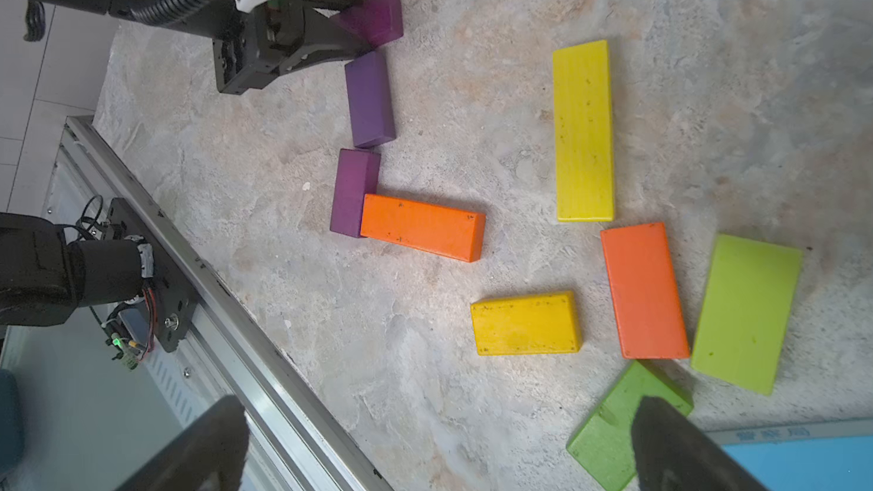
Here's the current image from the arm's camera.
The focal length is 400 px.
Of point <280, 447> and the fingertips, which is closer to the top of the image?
The fingertips
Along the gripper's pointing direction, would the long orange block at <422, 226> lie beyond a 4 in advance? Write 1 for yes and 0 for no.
1
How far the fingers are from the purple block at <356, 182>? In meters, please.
0.216 m
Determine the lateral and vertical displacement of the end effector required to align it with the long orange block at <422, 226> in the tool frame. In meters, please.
Left: 0.013 m / down: 0.052 m
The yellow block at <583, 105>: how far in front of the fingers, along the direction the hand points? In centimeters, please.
15.0 cm
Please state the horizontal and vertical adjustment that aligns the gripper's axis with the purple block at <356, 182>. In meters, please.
Left: 0.064 m / down: 0.041 m
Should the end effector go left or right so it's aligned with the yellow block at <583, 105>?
Right
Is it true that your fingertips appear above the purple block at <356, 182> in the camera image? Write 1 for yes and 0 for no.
0
